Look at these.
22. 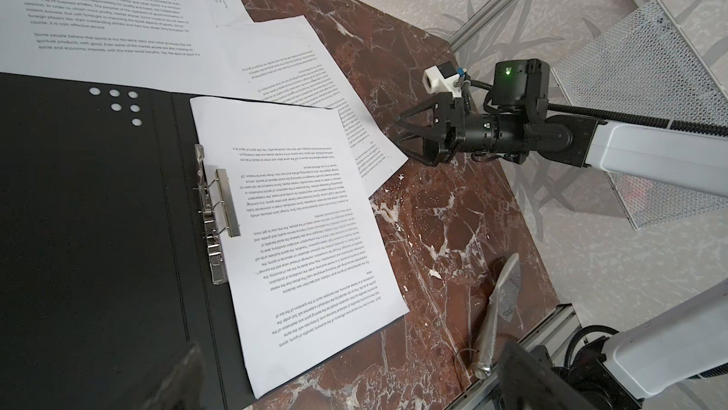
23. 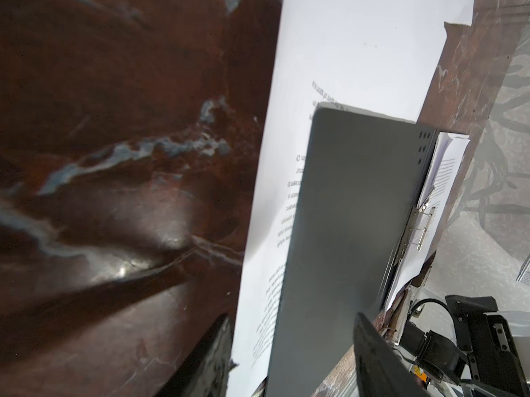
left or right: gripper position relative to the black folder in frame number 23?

left

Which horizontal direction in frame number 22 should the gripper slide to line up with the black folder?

left

